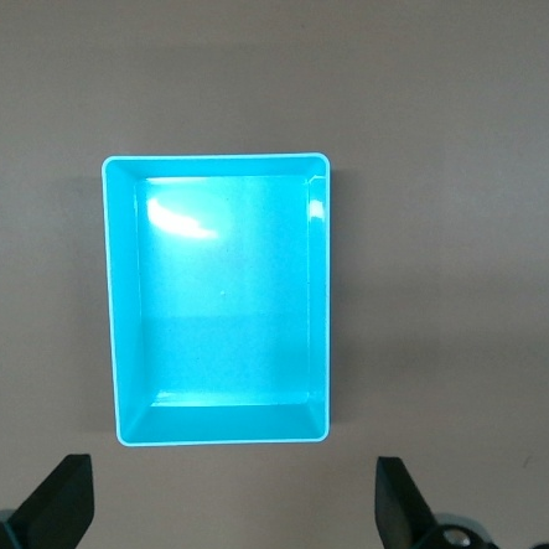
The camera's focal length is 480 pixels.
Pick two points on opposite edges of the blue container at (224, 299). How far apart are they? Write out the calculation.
Actual size ≈ 24.5 cm
Opposite edges: (110, 301), (329, 298)
Size in the image = √((329 − 110)² + (301 − 298)²) = 219 px
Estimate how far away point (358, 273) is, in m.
0.627
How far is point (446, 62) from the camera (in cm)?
59.6
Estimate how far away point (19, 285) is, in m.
0.614
